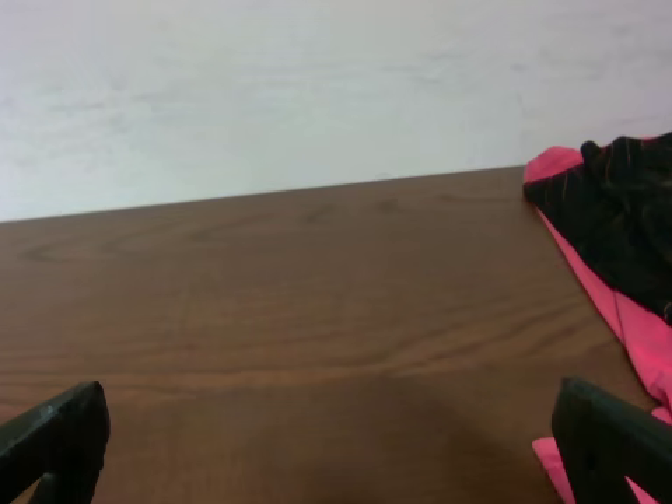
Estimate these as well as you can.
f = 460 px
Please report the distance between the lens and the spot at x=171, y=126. 21.6 inches
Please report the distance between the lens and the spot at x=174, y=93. 20.8 inches
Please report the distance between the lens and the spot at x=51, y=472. 3.1 inches
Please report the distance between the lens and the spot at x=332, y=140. 22.3 inches
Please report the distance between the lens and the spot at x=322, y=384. 12.7 inches
